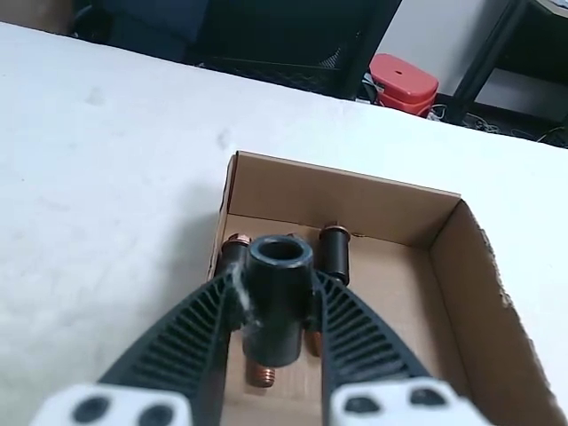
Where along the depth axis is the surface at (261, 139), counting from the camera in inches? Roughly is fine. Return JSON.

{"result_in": 14}

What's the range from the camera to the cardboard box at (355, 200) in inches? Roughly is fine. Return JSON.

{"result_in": 11}

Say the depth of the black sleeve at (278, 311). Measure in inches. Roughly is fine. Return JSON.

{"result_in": 5}

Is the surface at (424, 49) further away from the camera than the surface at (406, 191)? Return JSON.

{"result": true}

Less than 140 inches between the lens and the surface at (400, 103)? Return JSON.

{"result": true}

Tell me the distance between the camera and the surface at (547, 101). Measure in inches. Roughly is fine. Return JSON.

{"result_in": 92}

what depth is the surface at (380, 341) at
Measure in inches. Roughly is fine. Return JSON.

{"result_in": 4}

